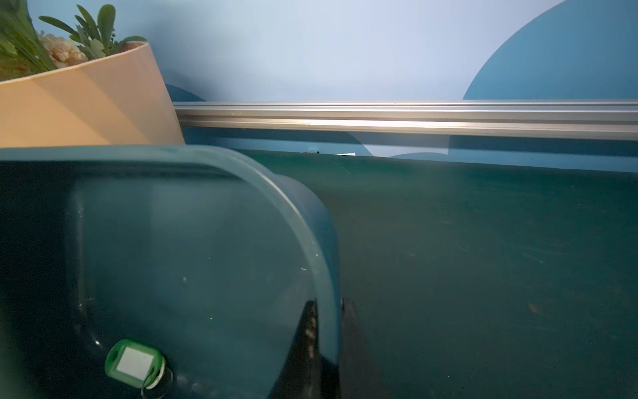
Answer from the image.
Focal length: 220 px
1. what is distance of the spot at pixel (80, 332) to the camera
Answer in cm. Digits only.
17.8
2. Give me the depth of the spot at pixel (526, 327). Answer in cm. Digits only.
18.0
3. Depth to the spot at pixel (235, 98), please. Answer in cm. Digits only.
41.5
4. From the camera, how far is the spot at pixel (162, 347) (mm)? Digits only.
171
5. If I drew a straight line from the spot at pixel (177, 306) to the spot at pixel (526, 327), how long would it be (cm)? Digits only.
27.0
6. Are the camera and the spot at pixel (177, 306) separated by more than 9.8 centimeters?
Yes
